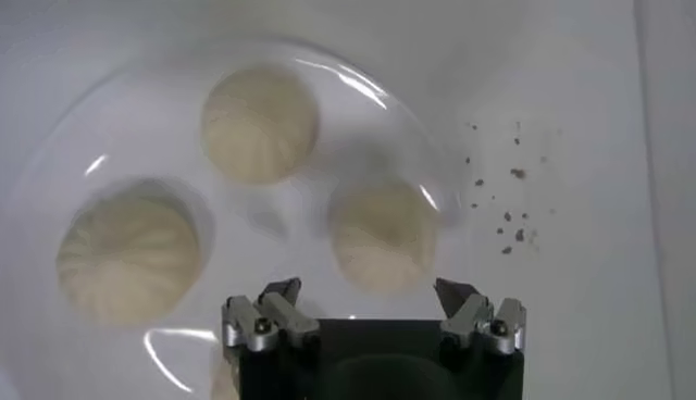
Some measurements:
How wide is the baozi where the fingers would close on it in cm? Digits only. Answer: 8.6
